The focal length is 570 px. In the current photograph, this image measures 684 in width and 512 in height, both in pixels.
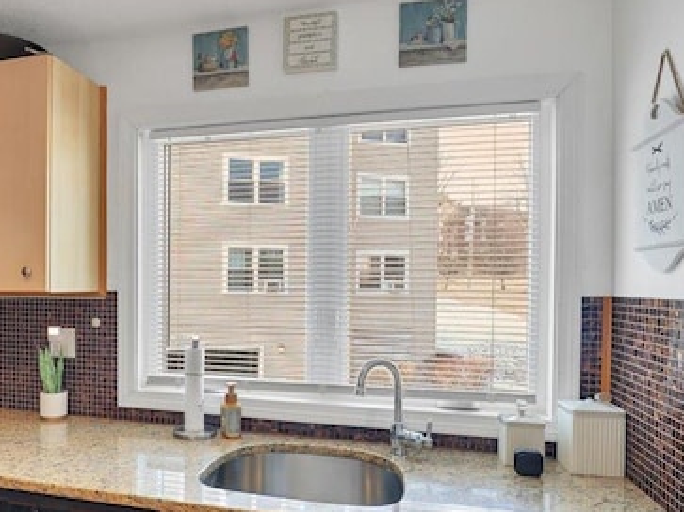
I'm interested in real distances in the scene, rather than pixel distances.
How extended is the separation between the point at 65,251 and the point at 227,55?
0.91 metres

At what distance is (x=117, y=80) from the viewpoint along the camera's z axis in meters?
2.11

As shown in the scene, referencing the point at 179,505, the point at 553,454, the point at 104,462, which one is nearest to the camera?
the point at 179,505

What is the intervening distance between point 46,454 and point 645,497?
5.34 ft

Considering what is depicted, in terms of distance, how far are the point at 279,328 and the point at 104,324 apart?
691 mm

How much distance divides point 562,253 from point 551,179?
0.24 m

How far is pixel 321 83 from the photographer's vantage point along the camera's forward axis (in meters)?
2.00

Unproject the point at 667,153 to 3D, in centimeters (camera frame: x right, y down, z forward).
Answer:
(72, -23, 146)

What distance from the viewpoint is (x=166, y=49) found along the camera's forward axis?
2081 millimetres

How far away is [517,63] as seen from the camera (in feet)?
6.31

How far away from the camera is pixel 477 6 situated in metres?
1.94

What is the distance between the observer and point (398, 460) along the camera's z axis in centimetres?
173

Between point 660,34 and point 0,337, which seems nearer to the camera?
point 660,34

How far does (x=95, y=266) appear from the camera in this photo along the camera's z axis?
2041 millimetres

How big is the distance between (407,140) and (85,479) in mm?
1460

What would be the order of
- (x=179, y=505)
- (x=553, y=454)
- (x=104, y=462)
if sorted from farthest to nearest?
1. (x=553, y=454)
2. (x=104, y=462)
3. (x=179, y=505)

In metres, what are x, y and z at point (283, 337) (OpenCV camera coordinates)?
(-0.22, 0.30, 2.04)

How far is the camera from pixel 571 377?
1845 millimetres

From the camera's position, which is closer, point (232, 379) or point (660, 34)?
point (660, 34)

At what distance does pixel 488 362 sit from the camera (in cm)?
195

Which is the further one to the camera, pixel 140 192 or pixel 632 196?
pixel 140 192

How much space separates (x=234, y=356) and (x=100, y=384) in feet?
1.81

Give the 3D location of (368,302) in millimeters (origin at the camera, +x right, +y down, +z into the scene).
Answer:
(80, 163, 2003)
